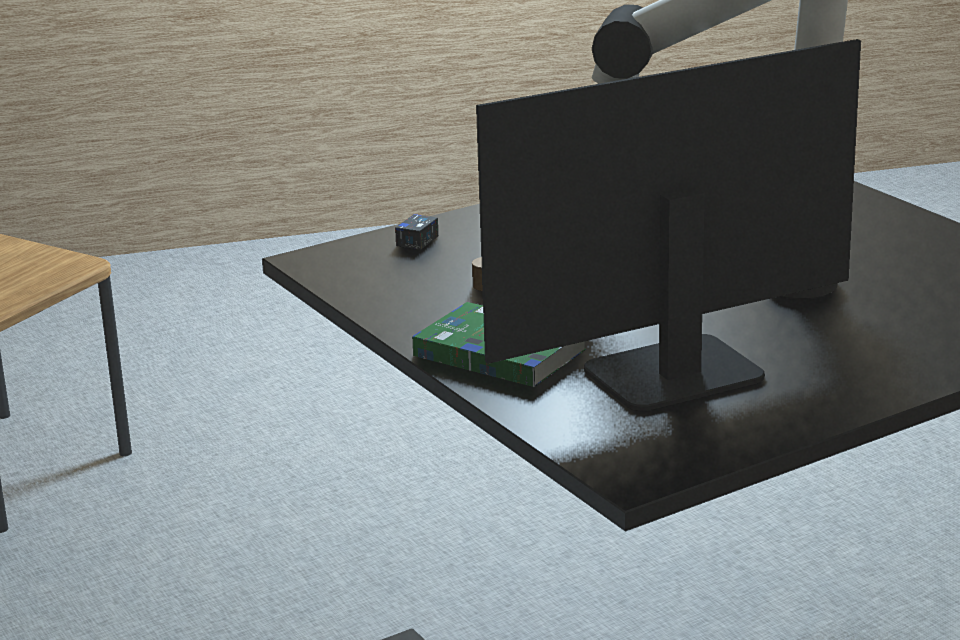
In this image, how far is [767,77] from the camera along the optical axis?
2524mm

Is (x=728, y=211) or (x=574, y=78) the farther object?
(x=574, y=78)

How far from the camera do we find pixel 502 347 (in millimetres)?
2500

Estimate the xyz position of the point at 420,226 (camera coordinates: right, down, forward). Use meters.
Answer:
(-0.100, -0.157, 3.114)

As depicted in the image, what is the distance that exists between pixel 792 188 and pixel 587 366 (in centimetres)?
38.4

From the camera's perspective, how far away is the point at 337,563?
12.126 ft

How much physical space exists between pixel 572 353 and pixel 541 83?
271.8 centimetres

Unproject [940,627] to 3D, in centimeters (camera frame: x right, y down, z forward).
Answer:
(85.0, 56.8, 342.2)

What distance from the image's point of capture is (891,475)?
3947mm

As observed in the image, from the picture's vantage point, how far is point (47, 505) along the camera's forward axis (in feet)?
12.953

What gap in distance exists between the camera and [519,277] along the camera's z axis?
8.107 ft

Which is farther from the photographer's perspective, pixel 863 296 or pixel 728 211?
pixel 863 296

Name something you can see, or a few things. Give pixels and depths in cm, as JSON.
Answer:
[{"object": "monitor", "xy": [665, 212], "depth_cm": 251.3}]

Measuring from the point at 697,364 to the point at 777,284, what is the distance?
171 mm

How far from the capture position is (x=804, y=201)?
2629 mm

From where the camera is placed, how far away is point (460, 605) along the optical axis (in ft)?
11.622

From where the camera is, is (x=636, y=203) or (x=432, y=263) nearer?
(x=636, y=203)

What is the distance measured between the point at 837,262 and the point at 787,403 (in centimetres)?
26.4
